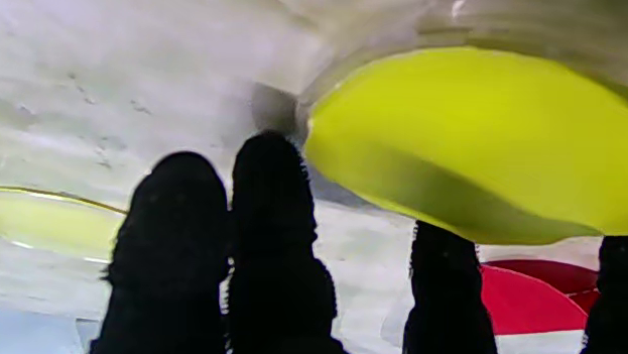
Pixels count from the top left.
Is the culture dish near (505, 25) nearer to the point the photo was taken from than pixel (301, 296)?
yes
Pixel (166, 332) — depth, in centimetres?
Roughly 10.3 cm.
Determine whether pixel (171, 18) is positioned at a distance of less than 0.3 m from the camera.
yes
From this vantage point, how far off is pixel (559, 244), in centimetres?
Maybe 19.6 cm.
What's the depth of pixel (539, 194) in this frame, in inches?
4.3 in or so.
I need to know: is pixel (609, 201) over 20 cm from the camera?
no
